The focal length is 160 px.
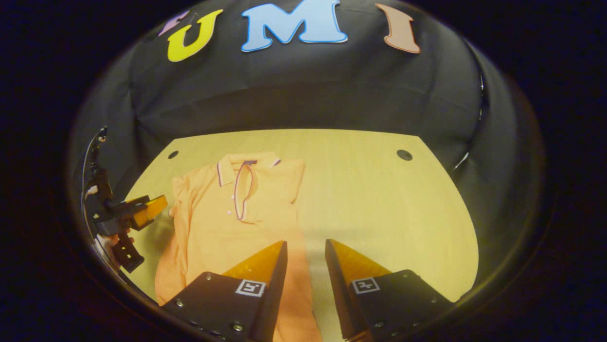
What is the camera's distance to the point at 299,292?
16.2 cm

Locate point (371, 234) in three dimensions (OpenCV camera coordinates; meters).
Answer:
(0.120, 0.125, 0.236)

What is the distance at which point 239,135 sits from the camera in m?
0.548

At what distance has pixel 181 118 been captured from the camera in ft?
1.647

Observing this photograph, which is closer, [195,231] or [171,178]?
[195,231]

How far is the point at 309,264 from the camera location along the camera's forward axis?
205mm

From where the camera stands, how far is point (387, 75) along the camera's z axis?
0.371m

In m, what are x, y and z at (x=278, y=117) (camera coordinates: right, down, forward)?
(-0.088, -0.218, 0.523)

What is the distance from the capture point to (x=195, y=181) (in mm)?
352

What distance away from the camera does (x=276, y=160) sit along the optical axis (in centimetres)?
39.9

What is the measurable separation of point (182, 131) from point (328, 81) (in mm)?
657

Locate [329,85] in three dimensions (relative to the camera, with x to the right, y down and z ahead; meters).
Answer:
(0.081, -0.312, 0.428)

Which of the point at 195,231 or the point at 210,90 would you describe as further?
the point at 210,90

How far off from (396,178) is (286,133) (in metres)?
0.393

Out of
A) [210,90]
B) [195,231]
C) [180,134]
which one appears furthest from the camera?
[180,134]

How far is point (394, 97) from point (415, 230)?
0.478 meters

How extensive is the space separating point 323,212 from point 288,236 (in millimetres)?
84

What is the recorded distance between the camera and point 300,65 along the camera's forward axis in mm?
382

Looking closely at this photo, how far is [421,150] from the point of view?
0.426 m

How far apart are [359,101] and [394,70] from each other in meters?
0.197

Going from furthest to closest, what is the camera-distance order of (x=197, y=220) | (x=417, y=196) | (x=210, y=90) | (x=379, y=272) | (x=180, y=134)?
(x=180, y=134), (x=210, y=90), (x=417, y=196), (x=197, y=220), (x=379, y=272)

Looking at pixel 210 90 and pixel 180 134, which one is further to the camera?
pixel 180 134

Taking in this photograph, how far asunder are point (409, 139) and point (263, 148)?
20.70 inches
